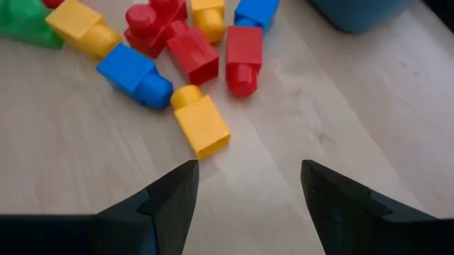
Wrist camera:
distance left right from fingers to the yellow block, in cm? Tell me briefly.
Something like 3.2 cm to the left.
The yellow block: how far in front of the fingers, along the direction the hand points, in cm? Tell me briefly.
7.1 cm along the approach axis.
